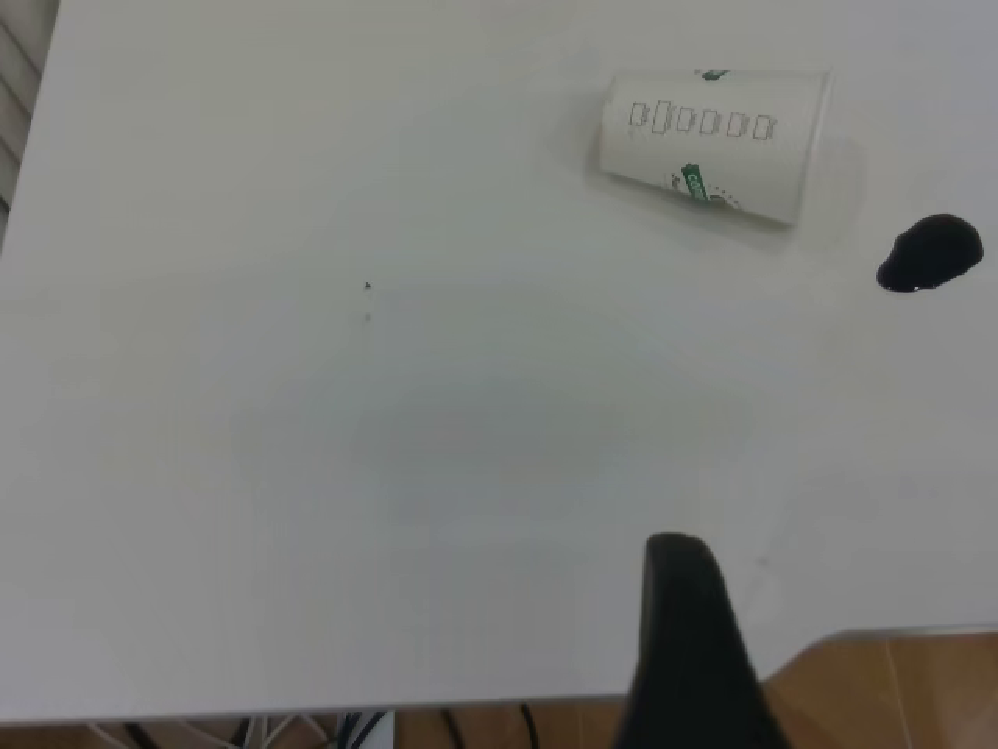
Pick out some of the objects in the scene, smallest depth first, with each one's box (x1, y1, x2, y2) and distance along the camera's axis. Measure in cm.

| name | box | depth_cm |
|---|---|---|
| white paper cup | [600, 70, 831, 225] | 50.4 |
| black liquid spill | [876, 214, 984, 293] | 54.6 |

